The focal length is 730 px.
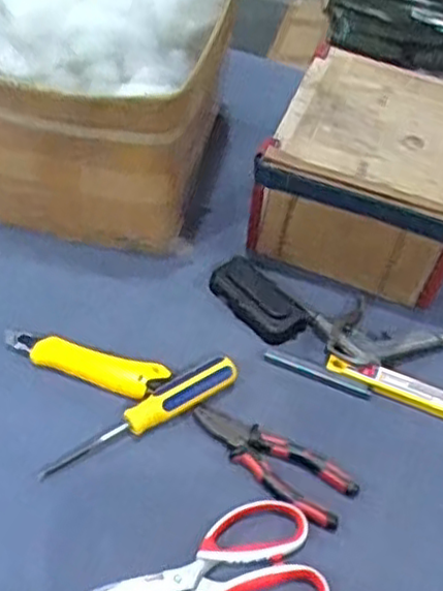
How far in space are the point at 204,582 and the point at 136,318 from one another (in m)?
0.286

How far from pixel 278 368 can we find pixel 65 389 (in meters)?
0.207

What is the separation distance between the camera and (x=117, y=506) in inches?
23.79

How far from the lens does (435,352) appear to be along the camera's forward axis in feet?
2.441

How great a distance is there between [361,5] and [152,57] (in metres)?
1.404

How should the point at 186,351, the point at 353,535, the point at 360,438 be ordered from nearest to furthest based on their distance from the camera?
the point at 353,535, the point at 360,438, the point at 186,351

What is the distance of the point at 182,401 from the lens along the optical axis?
2.147 ft

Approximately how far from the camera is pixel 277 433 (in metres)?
0.657

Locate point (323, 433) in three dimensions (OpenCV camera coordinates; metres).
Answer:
(0.093, 0.126, 0.664)

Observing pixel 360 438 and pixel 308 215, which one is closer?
pixel 360 438

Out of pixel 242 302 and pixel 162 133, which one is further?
pixel 242 302

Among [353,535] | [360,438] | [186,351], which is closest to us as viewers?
[353,535]

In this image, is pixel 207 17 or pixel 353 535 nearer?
pixel 353 535

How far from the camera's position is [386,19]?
75.60 inches

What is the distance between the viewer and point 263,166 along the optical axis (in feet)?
2.373

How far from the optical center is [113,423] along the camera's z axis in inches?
25.77

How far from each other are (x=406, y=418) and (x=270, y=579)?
0.210 m

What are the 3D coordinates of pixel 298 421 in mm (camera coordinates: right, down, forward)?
(71, 116, 671)

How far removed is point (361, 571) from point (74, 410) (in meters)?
0.288

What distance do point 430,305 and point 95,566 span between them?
43.4 centimetres

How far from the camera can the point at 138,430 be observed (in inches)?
25.41

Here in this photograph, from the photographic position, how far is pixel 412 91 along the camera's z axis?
2.616 ft

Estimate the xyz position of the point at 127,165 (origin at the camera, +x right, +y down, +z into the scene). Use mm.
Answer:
(-90, -123, 705)
